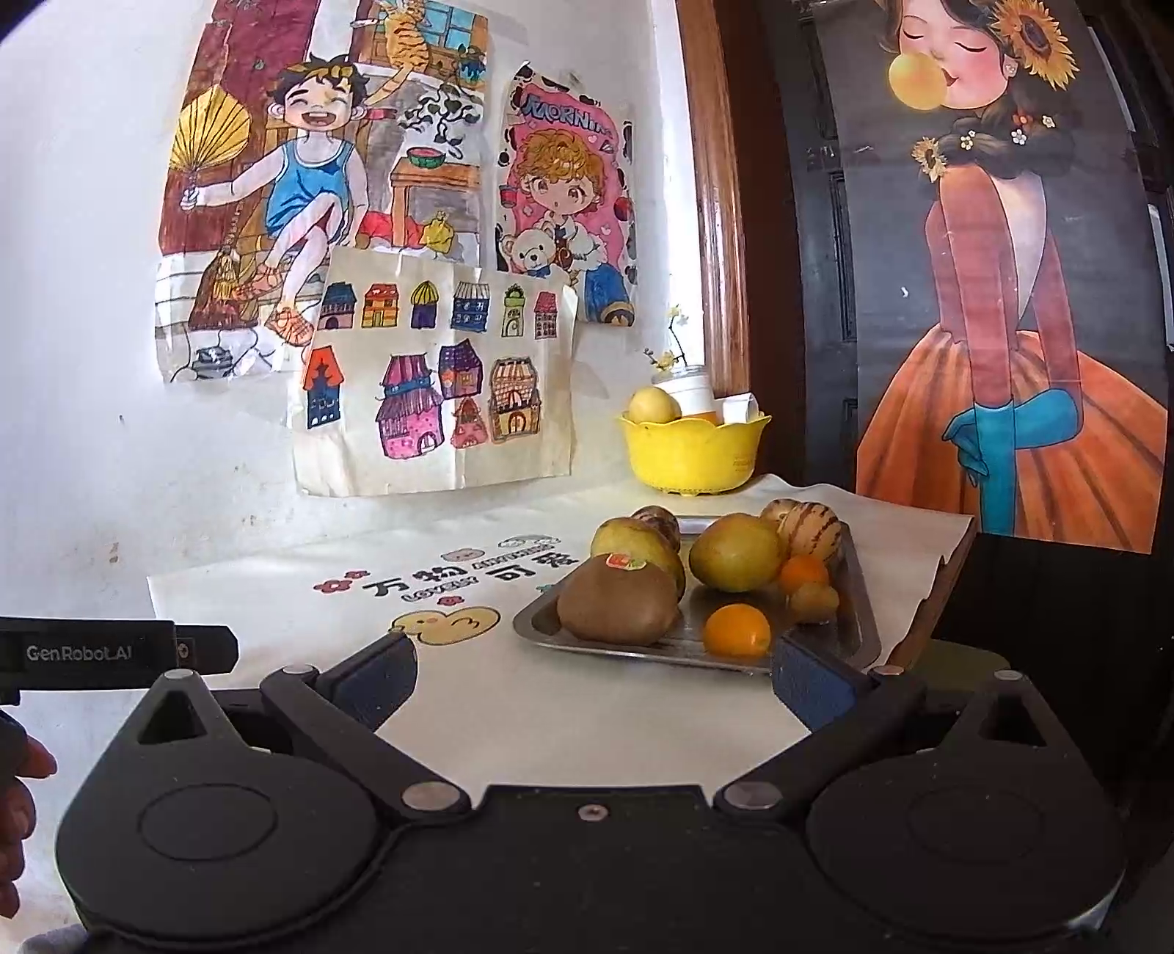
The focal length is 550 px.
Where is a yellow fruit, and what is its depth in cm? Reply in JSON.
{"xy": [651, 406], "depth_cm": 65.6}
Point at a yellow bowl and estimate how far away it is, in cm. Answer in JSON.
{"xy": [690, 456], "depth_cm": 66.4}
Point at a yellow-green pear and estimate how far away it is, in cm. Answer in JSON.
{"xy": [736, 552], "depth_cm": 35.3}
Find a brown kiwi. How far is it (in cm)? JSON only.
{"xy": [617, 602], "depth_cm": 28.2}
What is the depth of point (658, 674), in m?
0.268
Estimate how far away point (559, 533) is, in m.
0.548
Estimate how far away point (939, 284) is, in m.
0.730
